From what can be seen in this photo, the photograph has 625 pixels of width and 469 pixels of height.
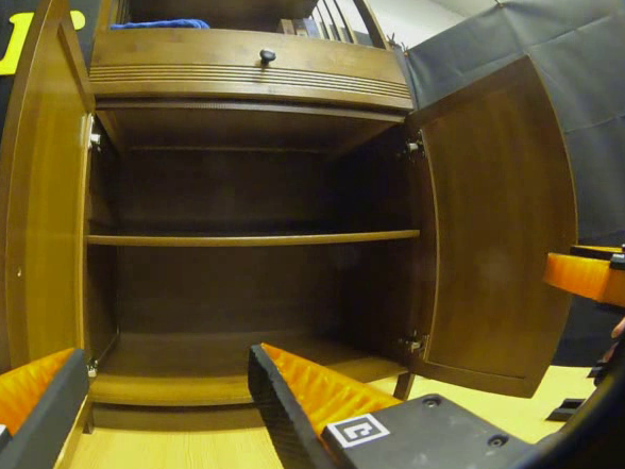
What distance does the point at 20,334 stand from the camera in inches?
5.71

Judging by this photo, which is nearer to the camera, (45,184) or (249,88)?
(45,184)

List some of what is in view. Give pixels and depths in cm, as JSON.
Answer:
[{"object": "blue cloth", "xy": [161, 23], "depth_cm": 46.2}, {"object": "brown wooden shoe cabinet", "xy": [247, 74], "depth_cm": 47.5}]

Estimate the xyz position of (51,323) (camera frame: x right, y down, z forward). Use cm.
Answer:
(-21.0, 9.9, 22.0)

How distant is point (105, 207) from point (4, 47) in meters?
0.820

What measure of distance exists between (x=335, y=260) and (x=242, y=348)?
344 mm

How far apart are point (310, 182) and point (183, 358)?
1.862ft

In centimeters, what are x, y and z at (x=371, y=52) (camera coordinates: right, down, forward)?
(15.1, -37.7, 57.8)

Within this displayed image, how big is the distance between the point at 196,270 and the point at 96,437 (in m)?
0.495

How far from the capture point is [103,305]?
54.3 centimetres

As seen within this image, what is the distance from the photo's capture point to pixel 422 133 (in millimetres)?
550

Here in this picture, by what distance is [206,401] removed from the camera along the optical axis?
466mm

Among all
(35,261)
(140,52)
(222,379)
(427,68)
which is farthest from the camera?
(427,68)

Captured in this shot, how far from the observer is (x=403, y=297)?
0.634 meters

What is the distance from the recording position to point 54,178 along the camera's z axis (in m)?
0.227

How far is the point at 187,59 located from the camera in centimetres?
44.0

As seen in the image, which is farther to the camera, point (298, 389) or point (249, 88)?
point (249, 88)

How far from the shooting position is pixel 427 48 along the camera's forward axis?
51.11 inches
